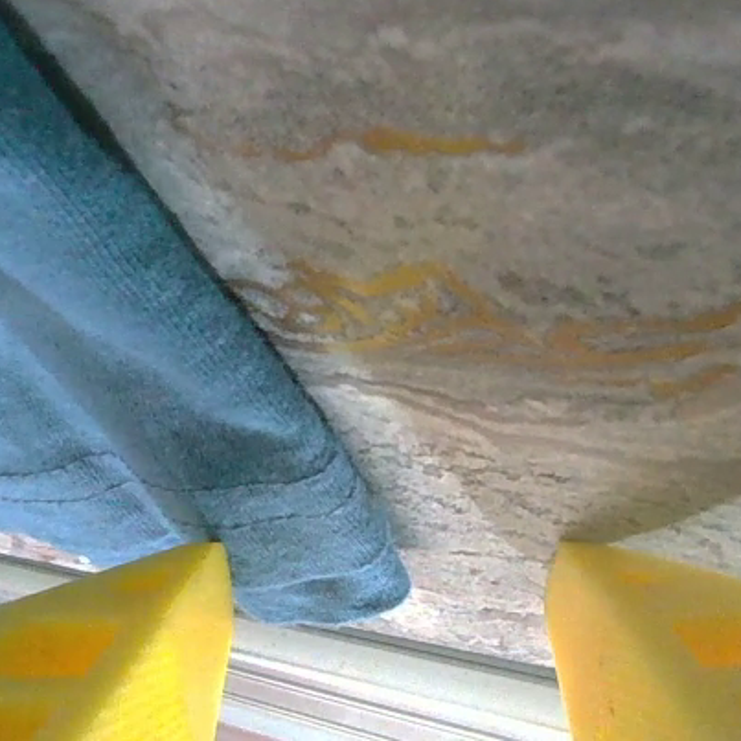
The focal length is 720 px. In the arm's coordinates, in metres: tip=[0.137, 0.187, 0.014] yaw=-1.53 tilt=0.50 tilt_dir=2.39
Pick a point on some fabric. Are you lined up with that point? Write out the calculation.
Fabric: pixel (21, 359)
Going straight down, the gripper lands at: (389, 572)
Gap right in the image ≈ -0.045 m
Gap up in the image ≈ 0.027 m
Image right, in the arm's axes = (cos(yaw), sin(yaw)) = (cos(-1.53), sin(-1.53)) = (0.041, -0.999)
Image up, in the arm's axes = (-sin(yaw), cos(yaw)) = (0.999, 0.041)
Move = gap right × image right + gap up × image up = -0.045 × (0.041, -0.999) + 0.027 × (0.999, 0.041) = (0.025, 0.046) m
New position = tip + move = (0.137, 0.187) + (0.025, 0.046) = (0.162, 0.233) m
Length of the move = √(0.025² + 0.046²) = 0.052 m
Lined up (within 0.02 m)? 0.052 ≥ 0.02, so no
